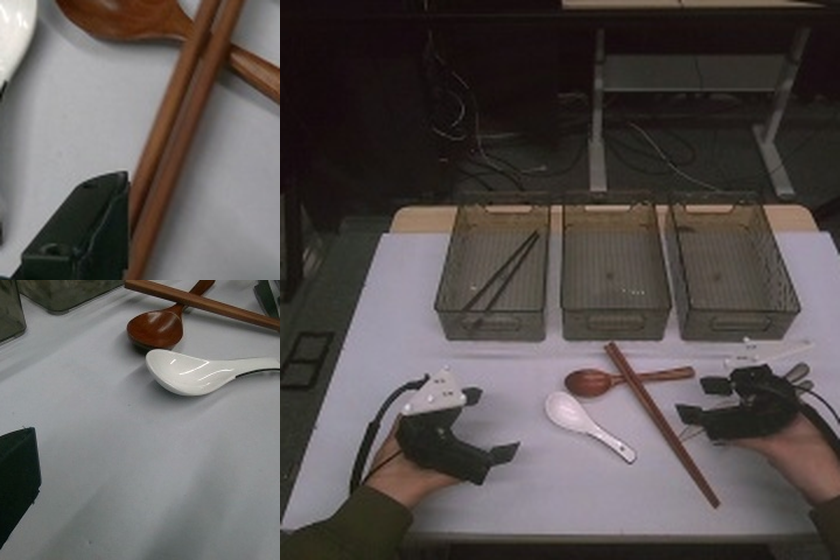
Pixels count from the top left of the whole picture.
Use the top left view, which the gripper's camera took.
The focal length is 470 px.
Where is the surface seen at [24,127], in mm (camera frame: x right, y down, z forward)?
(-45, -5, 194)

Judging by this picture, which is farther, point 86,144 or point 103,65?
point 103,65

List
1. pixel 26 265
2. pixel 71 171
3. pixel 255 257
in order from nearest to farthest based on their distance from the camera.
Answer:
pixel 26 265
pixel 255 257
pixel 71 171

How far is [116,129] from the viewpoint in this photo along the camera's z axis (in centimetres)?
18.1

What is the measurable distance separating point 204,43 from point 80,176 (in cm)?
6.6

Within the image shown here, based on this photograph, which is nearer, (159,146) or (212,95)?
(159,146)

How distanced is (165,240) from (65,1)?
11.7 cm

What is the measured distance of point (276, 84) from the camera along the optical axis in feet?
0.535

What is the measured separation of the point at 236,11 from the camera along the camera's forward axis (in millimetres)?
172

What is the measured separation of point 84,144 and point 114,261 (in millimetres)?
101

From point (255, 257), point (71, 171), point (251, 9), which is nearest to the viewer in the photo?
point (255, 257)

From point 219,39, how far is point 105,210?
10.3 centimetres

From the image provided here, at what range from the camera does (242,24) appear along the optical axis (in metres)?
0.192

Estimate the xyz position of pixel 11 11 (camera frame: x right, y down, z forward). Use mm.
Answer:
(-53, -54, 212)

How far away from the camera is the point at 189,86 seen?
0.164 m

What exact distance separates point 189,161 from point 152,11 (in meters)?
0.067

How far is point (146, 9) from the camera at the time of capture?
0.637 ft

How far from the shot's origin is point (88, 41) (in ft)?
0.693

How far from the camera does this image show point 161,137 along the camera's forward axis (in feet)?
0.505

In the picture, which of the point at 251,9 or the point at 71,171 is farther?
the point at 251,9

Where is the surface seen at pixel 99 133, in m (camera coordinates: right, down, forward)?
(-0.015, -0.002, 0.182)

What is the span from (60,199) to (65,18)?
0.094m

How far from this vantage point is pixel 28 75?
0.209 meters
